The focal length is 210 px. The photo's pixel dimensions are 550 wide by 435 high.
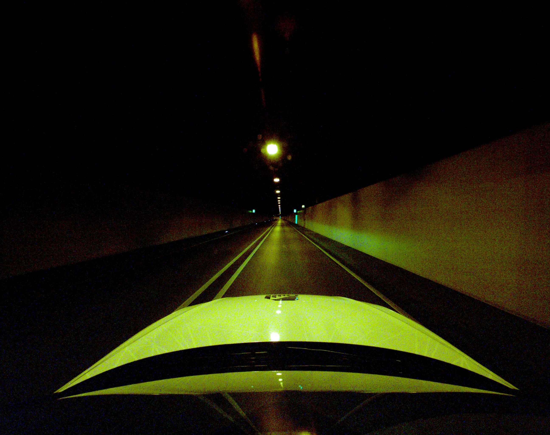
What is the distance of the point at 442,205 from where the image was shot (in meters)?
4.28

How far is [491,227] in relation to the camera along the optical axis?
329 centimetres

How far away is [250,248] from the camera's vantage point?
1012cm

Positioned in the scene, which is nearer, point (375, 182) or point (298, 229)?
point (375, 182)

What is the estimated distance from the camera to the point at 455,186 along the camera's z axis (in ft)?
13.1

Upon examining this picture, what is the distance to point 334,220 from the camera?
12.7 meters

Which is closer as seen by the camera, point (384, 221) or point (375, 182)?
point (384, 221)

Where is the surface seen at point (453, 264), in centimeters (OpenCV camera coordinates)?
(337, 93, 398)

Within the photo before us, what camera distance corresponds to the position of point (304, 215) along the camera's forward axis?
1181 inches

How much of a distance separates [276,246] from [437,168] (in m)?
7.63

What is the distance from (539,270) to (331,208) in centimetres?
1104

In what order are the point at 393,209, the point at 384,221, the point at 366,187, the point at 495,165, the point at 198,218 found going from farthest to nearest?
1. the point at 198,218
2. the point at 366,187
3. the point at 384,221
4. the point at 393,209
5. the point at 495,165

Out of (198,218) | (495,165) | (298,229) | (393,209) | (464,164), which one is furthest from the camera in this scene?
(298,229)

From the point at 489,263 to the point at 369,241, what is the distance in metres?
4.48

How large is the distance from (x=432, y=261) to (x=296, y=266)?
3.44 metres

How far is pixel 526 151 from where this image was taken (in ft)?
9.30

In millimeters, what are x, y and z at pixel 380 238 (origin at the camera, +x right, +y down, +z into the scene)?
(3403, 732, 6861)

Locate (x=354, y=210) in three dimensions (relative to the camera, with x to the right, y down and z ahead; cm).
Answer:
(343, -26, 928)

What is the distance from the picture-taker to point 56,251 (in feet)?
18.7

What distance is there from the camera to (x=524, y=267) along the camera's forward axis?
2.83 meters

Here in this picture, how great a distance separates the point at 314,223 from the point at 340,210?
30.3 ft

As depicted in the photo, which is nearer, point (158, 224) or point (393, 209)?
point (393, 209)

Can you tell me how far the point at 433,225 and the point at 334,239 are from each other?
800cm
